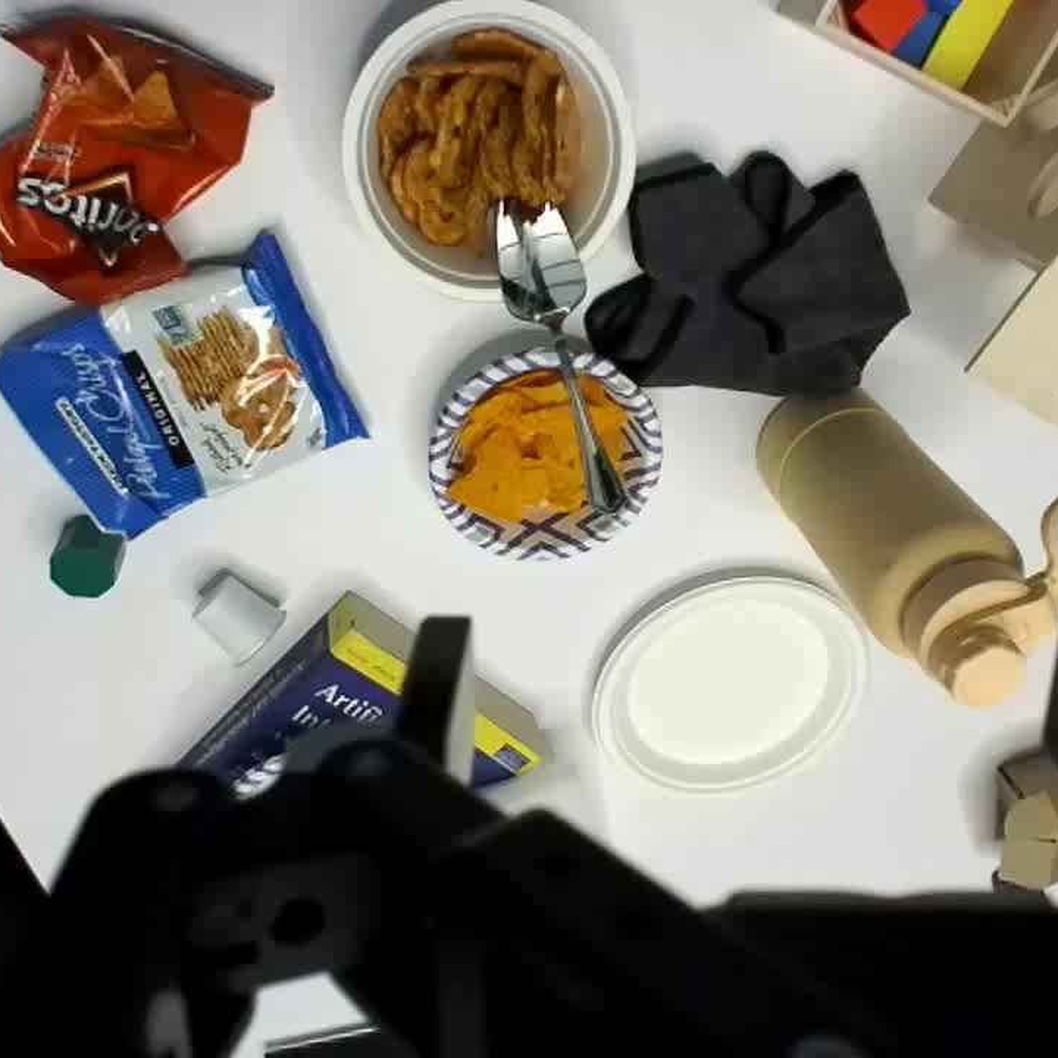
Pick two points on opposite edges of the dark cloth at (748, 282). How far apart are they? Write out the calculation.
True size ≈ 14.3 cm
Edges: (741, 390), (758, 153)
Size in pixels = √((758 − 741)² + (390 − 153)²) = 238 px
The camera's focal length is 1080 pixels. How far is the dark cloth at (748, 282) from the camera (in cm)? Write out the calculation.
Distance = focal length × true size / size in pixels = 1080 × 14.3 / 238 = 64.9 cm
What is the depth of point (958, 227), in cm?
69.1
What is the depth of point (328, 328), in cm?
66.0
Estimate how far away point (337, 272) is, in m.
0.643
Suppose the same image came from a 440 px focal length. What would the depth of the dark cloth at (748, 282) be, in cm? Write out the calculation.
Distance = focal length × true size / size in pixels = 440 × 14.3 / 238 = 26.4 cm
